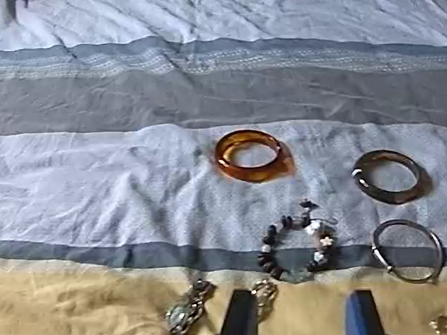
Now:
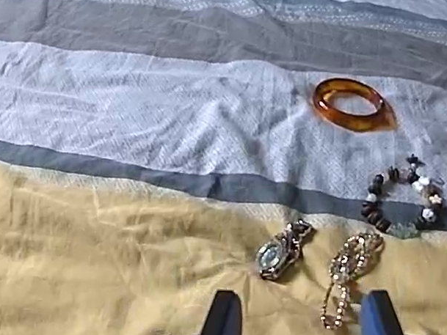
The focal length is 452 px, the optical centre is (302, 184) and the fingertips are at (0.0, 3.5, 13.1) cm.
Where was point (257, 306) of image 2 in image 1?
out of view
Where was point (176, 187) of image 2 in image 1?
[97, 261]
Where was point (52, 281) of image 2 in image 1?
out of view
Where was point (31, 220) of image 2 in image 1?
out of view
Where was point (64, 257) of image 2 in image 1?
out of view
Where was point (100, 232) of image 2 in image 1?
[37, 310]
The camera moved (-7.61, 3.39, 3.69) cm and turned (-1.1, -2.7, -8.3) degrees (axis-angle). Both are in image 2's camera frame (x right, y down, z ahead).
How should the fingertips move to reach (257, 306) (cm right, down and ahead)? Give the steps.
Match in image 1: out of view, so can't triangulate
Estimated depth ≈ 27.9 cm
Right of the camera ≈ -2.8 cm
Down from the camera ≈ 7.8 cm
Offset = (right, down, depth) − fingertips = (-2.8, 7.8, 27.9) − (0.0, 3.5, 13.1) = (-2.8, 4.3, 14.8) cm
Is that point where the fingertips would close? no
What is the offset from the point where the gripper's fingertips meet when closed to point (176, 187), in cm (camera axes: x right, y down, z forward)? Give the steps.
Match in image 1: (97, 261)
Lens distortion: too large to triangulate
Estimated depth ≈ 34.6 cm
Right of the camera ≈ -9.9 cm
Down from the camera ≈ 0.2 cm
Offset = (right, down, depth) − fingertips = (-9.9, 0.2, 34.6) − (0.0, 3.5, 13.1) = (-9.9, -3.3, 21.5) cm
Is that point where the fingertips would close? no
